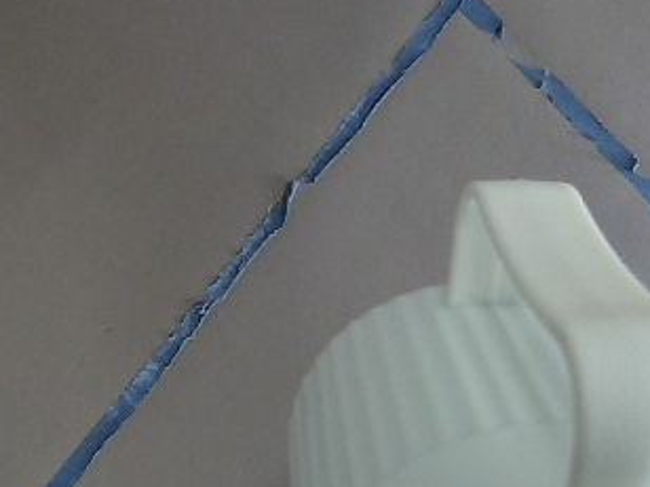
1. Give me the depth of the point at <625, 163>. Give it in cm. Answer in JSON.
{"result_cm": 48.4}
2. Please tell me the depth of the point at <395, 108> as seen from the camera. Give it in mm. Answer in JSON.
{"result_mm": 433}
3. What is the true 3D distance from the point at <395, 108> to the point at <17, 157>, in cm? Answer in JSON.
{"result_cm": 16.3}
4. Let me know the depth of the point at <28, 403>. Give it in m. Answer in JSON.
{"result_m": 0.395}
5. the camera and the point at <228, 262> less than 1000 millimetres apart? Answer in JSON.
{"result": true}
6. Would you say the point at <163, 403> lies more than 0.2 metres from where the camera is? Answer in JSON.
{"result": true}
